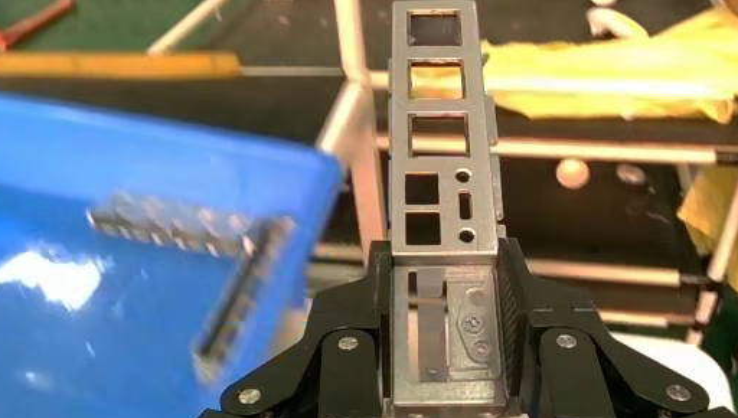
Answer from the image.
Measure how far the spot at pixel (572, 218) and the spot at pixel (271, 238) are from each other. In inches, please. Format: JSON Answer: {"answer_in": 43.2}
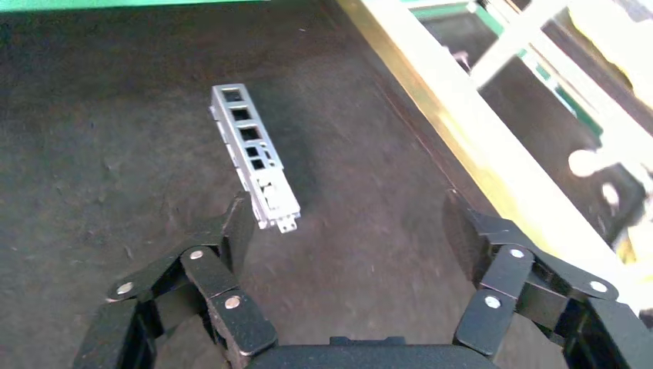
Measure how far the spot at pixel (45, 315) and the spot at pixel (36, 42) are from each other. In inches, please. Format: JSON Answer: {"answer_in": 8.3}
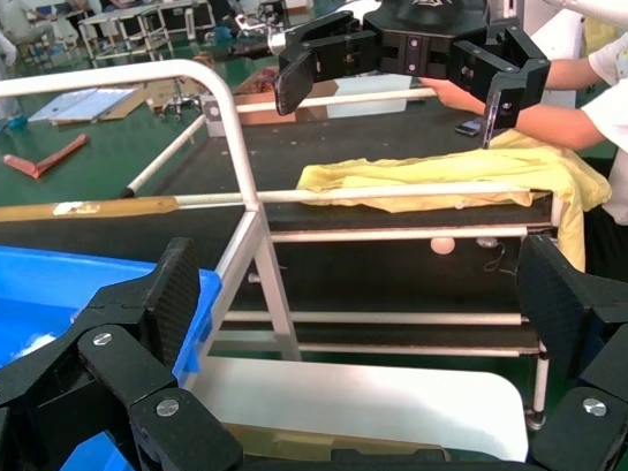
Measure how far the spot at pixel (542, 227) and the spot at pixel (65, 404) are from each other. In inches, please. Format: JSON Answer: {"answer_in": 44.6}
